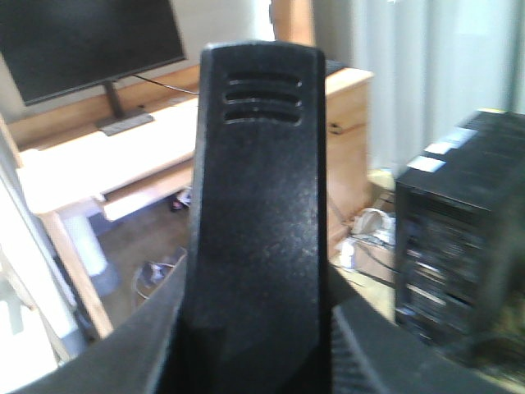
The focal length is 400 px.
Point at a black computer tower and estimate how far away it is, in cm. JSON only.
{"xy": [460, 193], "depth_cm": 98.9}
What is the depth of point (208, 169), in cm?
10.0
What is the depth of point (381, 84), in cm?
191.6
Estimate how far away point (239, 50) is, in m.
0.109
